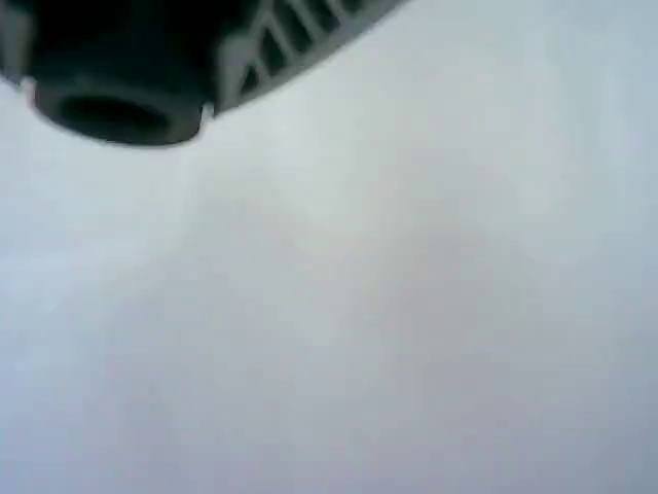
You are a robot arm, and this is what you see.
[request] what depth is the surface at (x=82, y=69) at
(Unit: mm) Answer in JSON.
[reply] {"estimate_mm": 74}
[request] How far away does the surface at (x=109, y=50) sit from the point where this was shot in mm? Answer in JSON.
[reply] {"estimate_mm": 75}
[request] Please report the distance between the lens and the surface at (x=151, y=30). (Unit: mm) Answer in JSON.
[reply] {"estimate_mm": 76}
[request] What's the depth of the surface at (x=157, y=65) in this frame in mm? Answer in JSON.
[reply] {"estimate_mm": 77}
